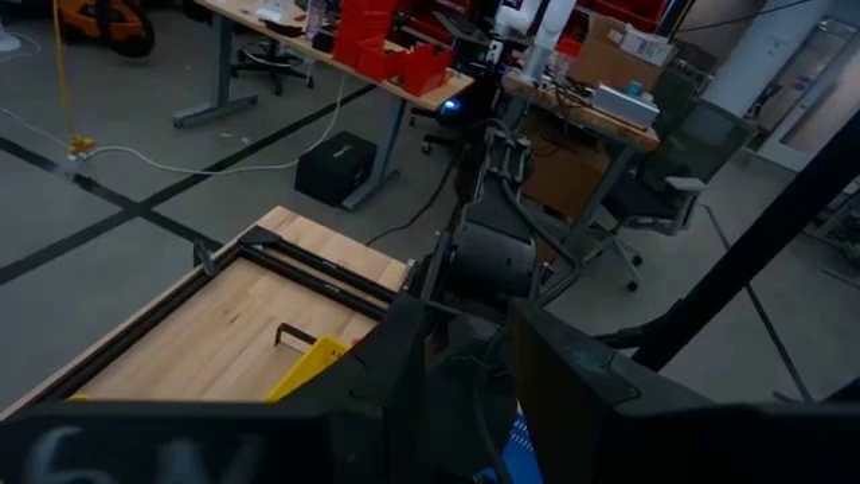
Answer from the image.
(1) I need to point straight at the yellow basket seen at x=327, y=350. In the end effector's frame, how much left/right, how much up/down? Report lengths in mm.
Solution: Shift 131 millimetres to the left and 222 millimetres down.
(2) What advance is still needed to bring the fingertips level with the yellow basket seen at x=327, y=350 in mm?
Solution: That'd be 323 millimetres.
